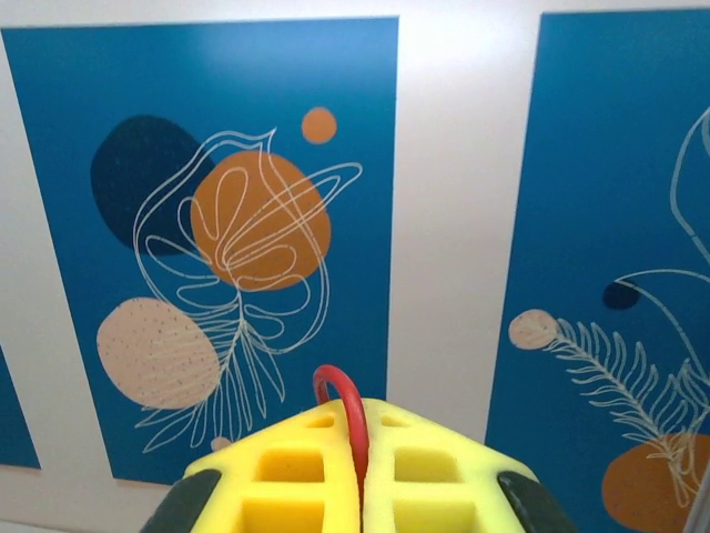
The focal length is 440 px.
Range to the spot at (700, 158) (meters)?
0.396 meters, roughly.

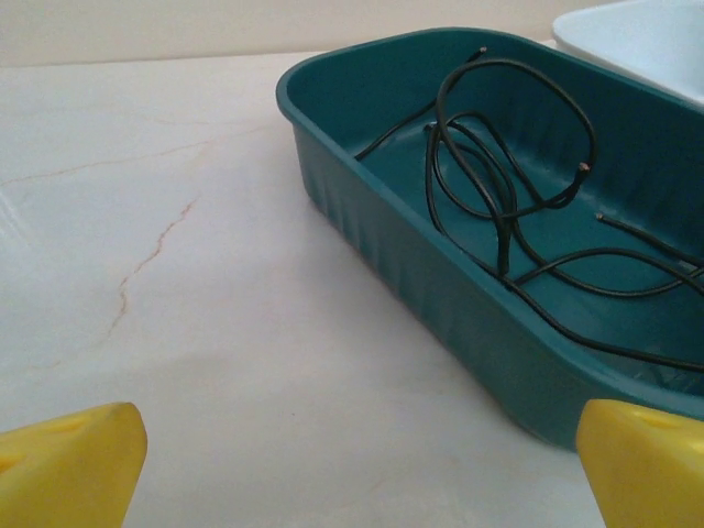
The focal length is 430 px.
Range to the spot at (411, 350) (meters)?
0.184 meters, roughly.

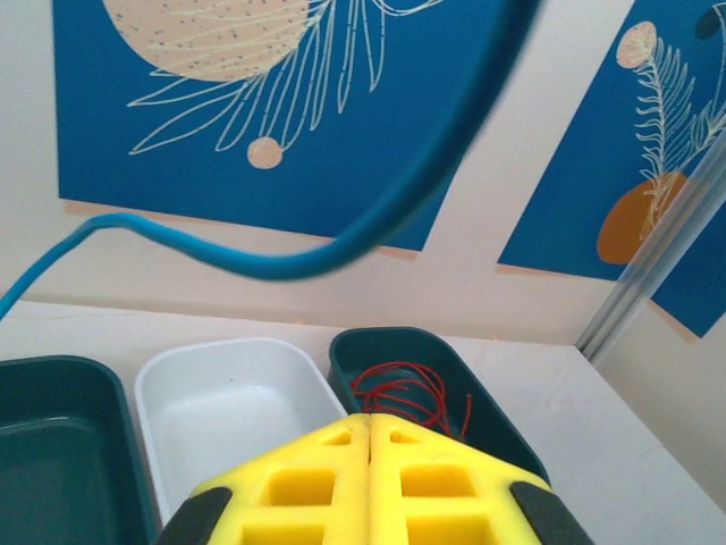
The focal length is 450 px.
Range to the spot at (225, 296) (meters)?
0.557 meters, roughly.

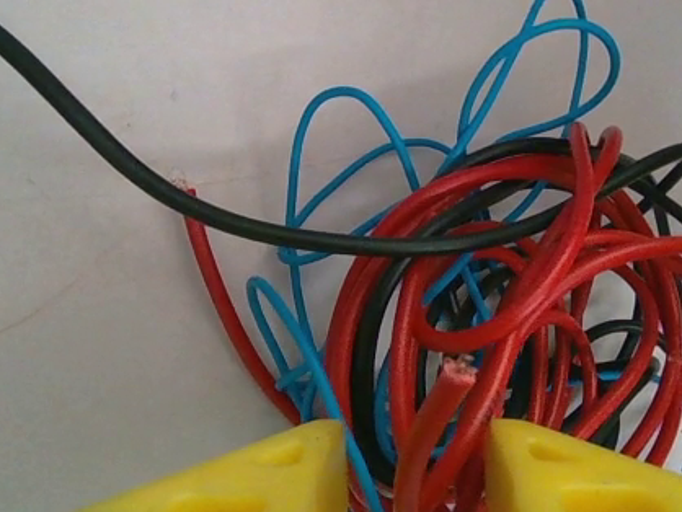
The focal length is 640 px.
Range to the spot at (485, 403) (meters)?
0.086 meters, roughly.

